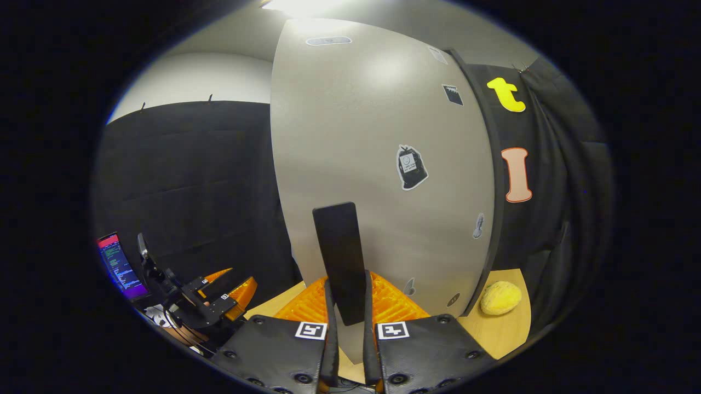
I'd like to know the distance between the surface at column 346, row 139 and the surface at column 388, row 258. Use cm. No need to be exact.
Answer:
Approximately 15 cm
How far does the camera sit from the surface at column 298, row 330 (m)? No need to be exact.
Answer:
Approximately 0.06 m
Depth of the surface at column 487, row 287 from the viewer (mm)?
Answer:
Approximately 497 mm
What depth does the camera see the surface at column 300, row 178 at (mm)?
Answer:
Approximately 146 mm
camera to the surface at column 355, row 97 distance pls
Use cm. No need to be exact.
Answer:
Approximately 16 cm
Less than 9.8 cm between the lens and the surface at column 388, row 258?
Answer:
No
